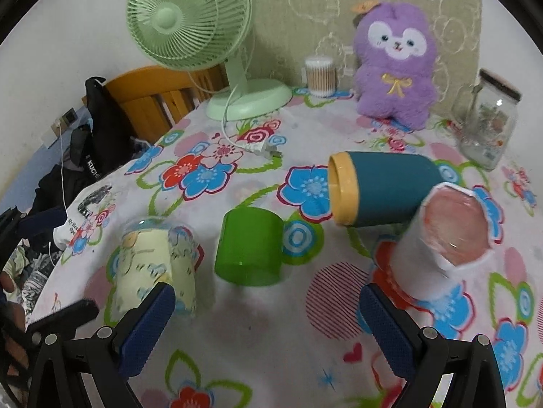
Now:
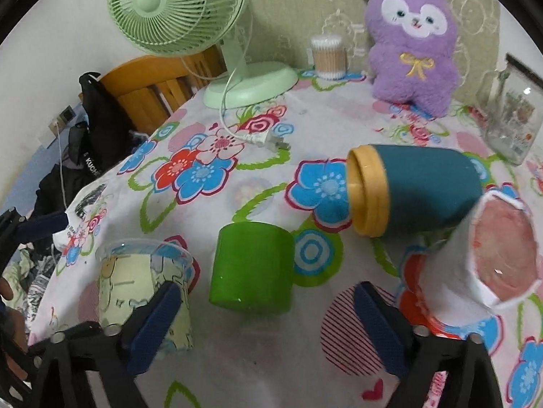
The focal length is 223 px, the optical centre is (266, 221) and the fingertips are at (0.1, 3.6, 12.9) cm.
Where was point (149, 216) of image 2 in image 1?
[158, 210]
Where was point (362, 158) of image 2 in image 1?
[338, 161]
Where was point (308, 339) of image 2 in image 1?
[295, 307]
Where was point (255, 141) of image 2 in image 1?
[253, 150]
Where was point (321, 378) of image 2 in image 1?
[307, 342]
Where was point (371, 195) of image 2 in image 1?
[344, 192]
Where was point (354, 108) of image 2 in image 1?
[340, 122]
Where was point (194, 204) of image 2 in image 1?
[199, 200]
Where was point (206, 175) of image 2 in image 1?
[209, 177]
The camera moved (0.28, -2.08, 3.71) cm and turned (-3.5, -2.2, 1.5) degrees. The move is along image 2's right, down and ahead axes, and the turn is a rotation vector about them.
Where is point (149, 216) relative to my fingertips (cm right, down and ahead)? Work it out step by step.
In image 1: (158, 210)
Lens distortion: large, but it has little effect on this depth
Without the rotation = (158, 210) rotated by (3.5, 2.2, -1.5) degrees = (168, 199)
Parallax in x = 168 - 149 = 19 px
Pixels from centre = 168 - 266 = -98 px
Depth = (focal length · move right - pixels from centre · move ahead) / parallax = (223 · 0.28 - (-98) · 3.71) / 19 = (62.44 - (-363.58)) / 19 = 426.02 / 19 = 22.4 cm
Right of the camera ≈ -13.1 cm
Down from the camera ≈ -0.6 cm
From the fingertips = (right, down, depth) - fingertips = (-13.1, -0.6, 22.4) - (0.1, 3.6, 12.9) = (-13.2, -4.2, 9.5) cm
Is that point where the fingertips would close? no
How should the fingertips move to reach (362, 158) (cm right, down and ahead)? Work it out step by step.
In image 1: (338, 161)
Lens distortion: too large to triangulate
Depth ≈ 12.6 cm
Right of the camera ≈ 6.0 cm
Down from the camera ≈ -4.0 cm
From the fingertips = (right, down, depth) - fingertips = (6.0, -4.0, 12.6) - (0.1, 3.6, 12.9) = (5.9, -7.6, -0.3) cm
Is that point where the fingertips would close? no
